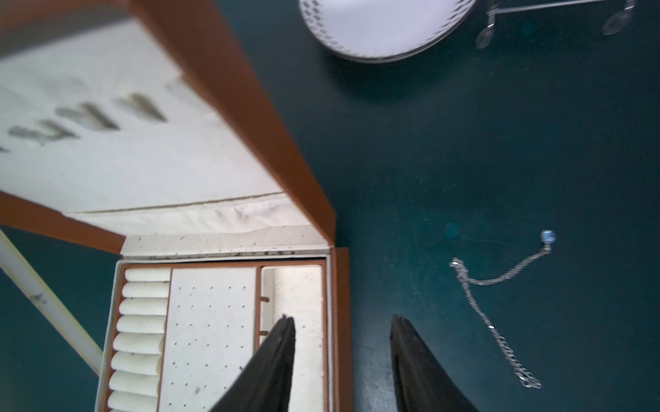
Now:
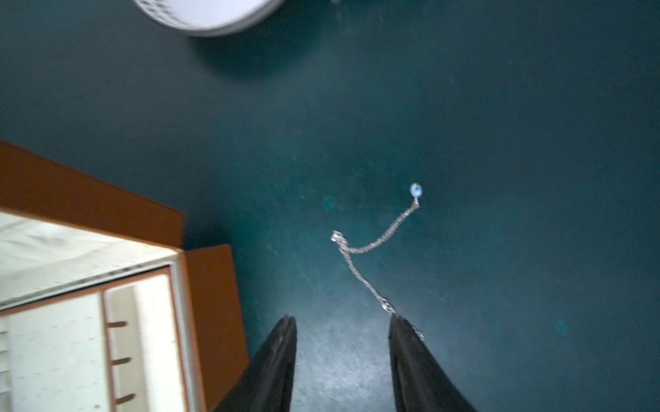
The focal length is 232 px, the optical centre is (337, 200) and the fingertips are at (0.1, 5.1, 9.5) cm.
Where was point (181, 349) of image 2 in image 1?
[327, 336]
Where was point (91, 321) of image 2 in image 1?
[244, 291]
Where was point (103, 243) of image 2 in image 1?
[266, 226]
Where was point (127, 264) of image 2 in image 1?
[283, 248]
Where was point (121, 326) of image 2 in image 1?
[266, 301]
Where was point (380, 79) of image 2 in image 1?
[517, 123]
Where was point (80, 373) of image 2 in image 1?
[230, 334]
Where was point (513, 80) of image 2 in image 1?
out of view
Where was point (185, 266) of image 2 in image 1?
[335, 261]
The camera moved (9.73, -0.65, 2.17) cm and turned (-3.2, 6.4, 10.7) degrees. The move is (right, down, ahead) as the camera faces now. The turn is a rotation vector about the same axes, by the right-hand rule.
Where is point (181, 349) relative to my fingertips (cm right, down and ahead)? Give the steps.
Same point in image 1: (327, 336)
Lens distortion: small
Without the rotation = (327, 336) rotated by (3.2, -6.4, -10.7) degrees = (325, 322)
Parallax in x = 325 − 181 = 144 px
Pixels from centre = 325 − 337 = -12 px
Depth = (focal length × move right − pixels from centre × move ahead) ÷ parallax = (232 × 9.73 − (-12) × 2.17) ÷ 144 = (2257.36 − (-26.04)) ÷ 144 = 2283.4 ÷ 144 = 15.9 cm
Right of the camera ≈ -10.8 cm
Down from the camera ≈ 9.6 cm
From the fingertips = (right, down, depth) − fingertips = (-10.8, 9.6, 15.9) − (0.1, 5.1, 9.5) = (-10.9, 4.5, 6.4) cm
Between the fingers? no
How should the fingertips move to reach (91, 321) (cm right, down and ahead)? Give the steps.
Same point in image 1: (244, 291)
Lens distortion: small
Without the rotation = (244, 291) rotated by (3.2, -6.4, -10.7) degrees = (233, 299)
Parallax in x = 233 − 91 = 142 px
Pixels from centre = 233 − 337 = -104 px
Depth = (focal length × move right − pixels from centre × move ahead) ÷ parallax = (232 × 9.73 − (-104) × 2.17) ÷ 142 = (2257.36 − (-225.68)) ÷ 142 = 2483.04 ÷ 142 = 17.5 cm
Right of the camera ≈ -18.7 cm
Down from the camera ≈ 8.6 cm
From the fingertips = (right, down, depth) − fingertips = (-18.7, 8.6, 17.5) − (0.1, 5.1, 9.5) = (-18.8, 3.5, 8.0) cm
Between the fingers? no
